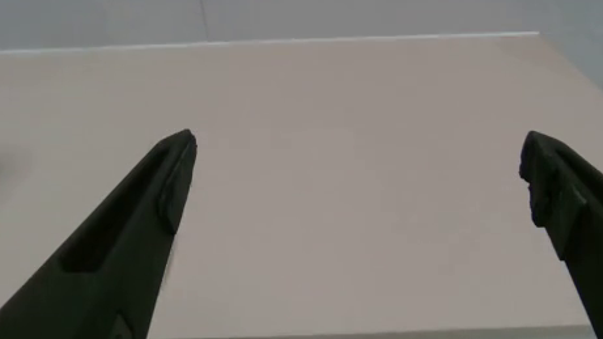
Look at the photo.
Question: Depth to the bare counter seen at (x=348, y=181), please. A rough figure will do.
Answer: 45 cm

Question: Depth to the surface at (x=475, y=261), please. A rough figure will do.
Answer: 37 cm

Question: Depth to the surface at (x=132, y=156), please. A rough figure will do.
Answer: 49 cm

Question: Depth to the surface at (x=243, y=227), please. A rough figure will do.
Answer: 41 cm

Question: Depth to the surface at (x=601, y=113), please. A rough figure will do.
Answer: 53 cm

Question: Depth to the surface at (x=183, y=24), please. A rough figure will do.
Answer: 80 cm

